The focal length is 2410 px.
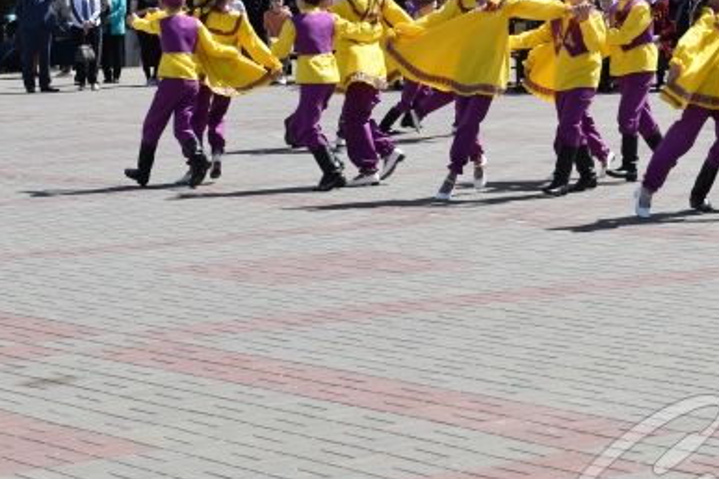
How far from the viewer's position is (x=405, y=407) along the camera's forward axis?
29.2 ft

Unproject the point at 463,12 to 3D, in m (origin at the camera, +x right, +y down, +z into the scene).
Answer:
(0.76, -1.66, 17.52)

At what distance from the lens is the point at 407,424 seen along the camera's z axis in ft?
28.2

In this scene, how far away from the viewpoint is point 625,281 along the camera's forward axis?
40.6 ft

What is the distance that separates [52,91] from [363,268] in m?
21.5

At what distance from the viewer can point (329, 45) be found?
58.9 ft

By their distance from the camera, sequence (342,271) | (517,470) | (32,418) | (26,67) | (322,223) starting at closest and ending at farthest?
(517,470)
(32,418)
(342,271)
(322,223)
(26,67)

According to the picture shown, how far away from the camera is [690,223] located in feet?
49.5

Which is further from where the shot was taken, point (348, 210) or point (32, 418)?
point (348, 210)

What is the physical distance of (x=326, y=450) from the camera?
26.9 ft

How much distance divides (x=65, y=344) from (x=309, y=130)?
6951 millimetres

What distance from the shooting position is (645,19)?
55.5 ft

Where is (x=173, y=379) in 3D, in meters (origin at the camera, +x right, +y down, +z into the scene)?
(-0.74, 0.56, 9.79)

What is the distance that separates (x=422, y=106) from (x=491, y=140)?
1534 mm

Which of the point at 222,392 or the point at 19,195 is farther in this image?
the point at 19,195

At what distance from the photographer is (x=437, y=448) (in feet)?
26.7

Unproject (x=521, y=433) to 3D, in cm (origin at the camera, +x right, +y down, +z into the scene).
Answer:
(56, 67, 831)

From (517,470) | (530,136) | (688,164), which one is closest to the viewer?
(517,470)

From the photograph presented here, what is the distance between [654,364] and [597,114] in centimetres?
1571

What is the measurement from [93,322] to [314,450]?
3.54m

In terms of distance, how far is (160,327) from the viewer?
11.3 meters

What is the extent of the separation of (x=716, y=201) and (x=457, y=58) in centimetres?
231

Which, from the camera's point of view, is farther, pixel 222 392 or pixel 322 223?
pixel 322 223
